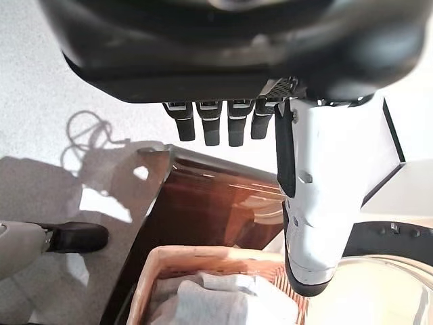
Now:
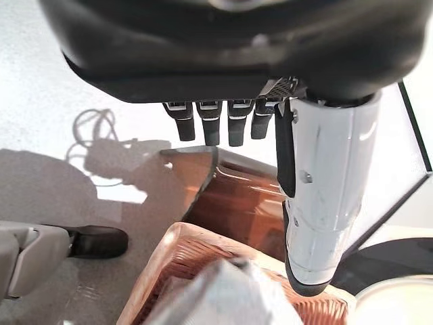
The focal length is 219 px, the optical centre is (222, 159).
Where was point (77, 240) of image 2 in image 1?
[57, 236]
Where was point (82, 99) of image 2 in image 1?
[59, 103]
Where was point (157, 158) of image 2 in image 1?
[135, 157]
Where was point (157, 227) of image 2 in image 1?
[137, 222]
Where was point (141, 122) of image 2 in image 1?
[118, 123]
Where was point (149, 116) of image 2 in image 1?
[126, 117]
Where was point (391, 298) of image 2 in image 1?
[341, 275]
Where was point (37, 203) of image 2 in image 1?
[18, 202]
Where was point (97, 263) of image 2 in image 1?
[78, 256]
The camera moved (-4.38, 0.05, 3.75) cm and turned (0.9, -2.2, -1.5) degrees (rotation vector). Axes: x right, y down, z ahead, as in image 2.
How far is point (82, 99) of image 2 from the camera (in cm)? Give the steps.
In image 1: (59, 103)
Lens distortion: small
Corrected for the turn = (59, 103) rotated by (-0.9, 2.2, 1.5) degrees = (74, 104)
Parallax in x = 74 − 82 = -8 px, too small to triangulate
Depth by eye ≈ 48.1 cm
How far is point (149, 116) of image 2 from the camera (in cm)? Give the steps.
In image 1: (126, 117)
Lens distortion: small
Corrected for the turn = (126, 117) rotated by (-0.9, 2.2, 1.5) degrees = (137, 119)
Parallax in x = 137 − 149 = -12 px
Pixels from centre = 137 − 222 = -85 px
Depth = (focal length × move right − pixels from centre × move ahead) ÷ parallax = (219 × (-4.38) − (-85) × 3.75) ÷ (-12) = (-959.22 − (-318.75)) ÷ (-12) = -640.47 ÷ (-12) = 53.4 cm
